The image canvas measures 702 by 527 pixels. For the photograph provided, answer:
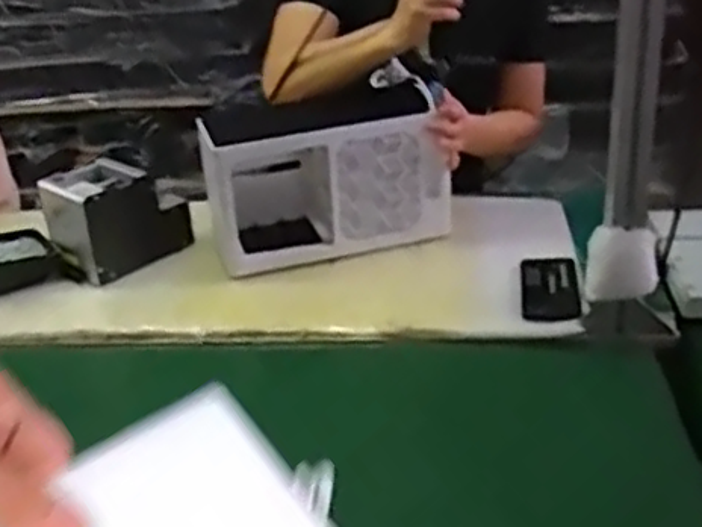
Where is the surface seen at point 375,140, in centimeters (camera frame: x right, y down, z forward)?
(3.6, -18.0, 135.0)

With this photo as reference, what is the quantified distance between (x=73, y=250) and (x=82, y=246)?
0.031 meters

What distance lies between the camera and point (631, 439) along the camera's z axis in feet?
3.463

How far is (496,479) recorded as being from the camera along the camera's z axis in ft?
3.459

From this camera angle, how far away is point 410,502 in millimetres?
1055

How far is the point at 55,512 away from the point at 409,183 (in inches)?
42.82

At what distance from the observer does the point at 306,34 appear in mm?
1400

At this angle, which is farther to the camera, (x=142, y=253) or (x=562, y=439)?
(x=142, y=253)

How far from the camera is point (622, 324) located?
1197 mm

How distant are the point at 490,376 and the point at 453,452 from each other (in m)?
0.100

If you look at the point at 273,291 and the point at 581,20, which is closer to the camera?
the point at 273,291

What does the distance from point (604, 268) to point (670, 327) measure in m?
0.143

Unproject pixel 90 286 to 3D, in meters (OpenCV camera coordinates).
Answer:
(-0.396, 0.036, 1.387)

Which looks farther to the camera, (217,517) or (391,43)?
(391,43)

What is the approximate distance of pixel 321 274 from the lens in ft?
4.515

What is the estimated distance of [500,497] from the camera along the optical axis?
1.045m

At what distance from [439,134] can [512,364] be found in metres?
0.410

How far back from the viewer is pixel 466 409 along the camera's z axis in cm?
108.8

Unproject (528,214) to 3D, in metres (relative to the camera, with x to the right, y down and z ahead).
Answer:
(0.287, -0.079, 1.503)

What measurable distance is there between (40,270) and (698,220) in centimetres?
98.5

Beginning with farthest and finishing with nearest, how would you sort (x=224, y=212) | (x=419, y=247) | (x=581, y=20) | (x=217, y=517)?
(x=581, y=20) → (x=419, y=247) → (x=224, y=212) → (x=217, y=517)

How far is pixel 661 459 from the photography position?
3.408ft

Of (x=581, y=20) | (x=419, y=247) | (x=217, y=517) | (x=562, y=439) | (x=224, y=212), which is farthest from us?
(x=581, y=20)
